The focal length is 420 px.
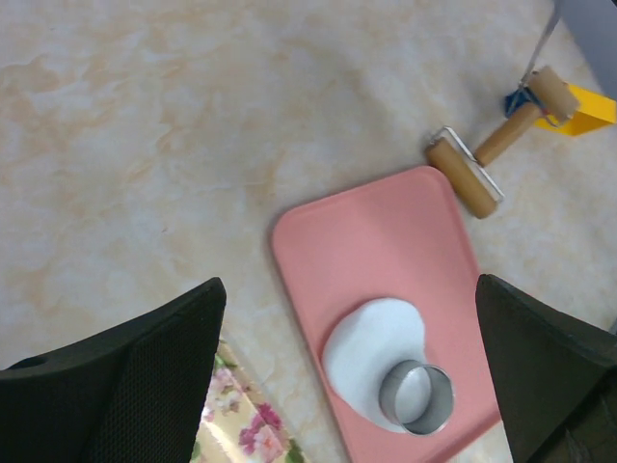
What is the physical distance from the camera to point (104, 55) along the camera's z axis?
0.371 metres

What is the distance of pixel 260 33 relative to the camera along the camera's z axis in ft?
1.384

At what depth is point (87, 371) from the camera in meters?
0.076

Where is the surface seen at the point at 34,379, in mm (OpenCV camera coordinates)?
(-43, 23, 69)

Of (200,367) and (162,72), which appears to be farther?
(162,72)

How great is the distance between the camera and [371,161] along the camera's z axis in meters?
0.450

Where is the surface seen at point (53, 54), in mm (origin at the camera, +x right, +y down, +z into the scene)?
(-206, -144, 358)

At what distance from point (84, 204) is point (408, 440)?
14.96 inches

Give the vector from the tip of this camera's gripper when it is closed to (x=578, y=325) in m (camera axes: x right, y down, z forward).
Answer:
(0.046, 0.002, -0.059)

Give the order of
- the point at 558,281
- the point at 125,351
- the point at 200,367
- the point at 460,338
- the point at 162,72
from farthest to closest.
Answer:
the point at 558,281
the point at 460,338
the point at 162,72
the point at 200,367
the point at 125,351

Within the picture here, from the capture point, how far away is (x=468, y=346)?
1.522 ft

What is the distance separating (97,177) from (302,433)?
289 millimetres

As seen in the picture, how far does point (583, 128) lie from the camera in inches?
21.46

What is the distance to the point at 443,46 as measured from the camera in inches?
19.77

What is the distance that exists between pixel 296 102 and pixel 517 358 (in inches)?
14.48

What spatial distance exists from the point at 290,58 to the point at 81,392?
41.1 centimetres

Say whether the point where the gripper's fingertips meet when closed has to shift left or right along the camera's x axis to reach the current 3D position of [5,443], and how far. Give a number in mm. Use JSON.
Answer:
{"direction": "left", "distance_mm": 56}

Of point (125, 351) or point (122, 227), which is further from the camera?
point (122, 227)

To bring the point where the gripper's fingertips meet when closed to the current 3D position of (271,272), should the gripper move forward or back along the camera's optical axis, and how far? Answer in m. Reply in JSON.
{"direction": "forward", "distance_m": 0.251}

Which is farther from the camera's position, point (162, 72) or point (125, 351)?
point (162, 72)

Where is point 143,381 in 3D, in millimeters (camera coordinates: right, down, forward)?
(-35, 32, 94)

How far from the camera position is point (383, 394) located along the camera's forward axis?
41.7cm

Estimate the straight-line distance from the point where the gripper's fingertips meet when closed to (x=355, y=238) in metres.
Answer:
0.284

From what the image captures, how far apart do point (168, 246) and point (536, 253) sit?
0.446 metres

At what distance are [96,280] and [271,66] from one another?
253 mm

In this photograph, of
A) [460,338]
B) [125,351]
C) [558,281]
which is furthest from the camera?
[558,281]

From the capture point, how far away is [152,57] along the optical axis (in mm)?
384
